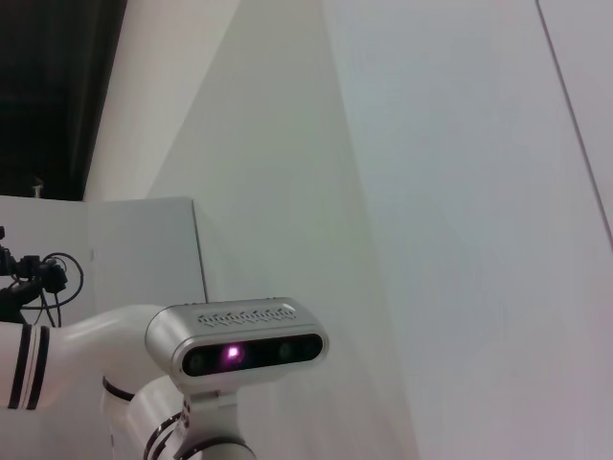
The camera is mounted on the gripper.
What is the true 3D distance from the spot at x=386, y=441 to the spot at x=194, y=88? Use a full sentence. Measured in 3D, the distance from the spot at x=386, y=441 to the spot at x=194, y=88 is 4.9 feet.
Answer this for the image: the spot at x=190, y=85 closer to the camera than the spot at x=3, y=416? no
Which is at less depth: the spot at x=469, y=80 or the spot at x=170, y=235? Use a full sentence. Looking at the spot at x=469, y=80 and the spot at x=170, y=235, the camera sits closer to the spot at x=469, y=80.
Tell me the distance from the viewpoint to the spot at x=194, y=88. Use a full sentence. From the lens, the spot at x=194, y=88 is about 6.8 feet away.
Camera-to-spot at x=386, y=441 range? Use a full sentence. The camera's distance to the spot at x=386, y=441 comes out to 3.4 feet.
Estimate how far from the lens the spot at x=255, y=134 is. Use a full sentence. As far as I can tell, the spot at x=255, y=134 is 5.2 feet from the camera.
